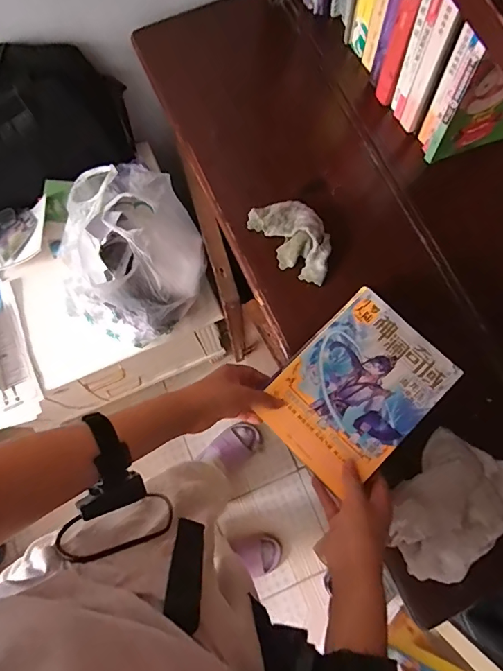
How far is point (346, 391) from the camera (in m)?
0.56
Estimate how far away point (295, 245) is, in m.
0.63
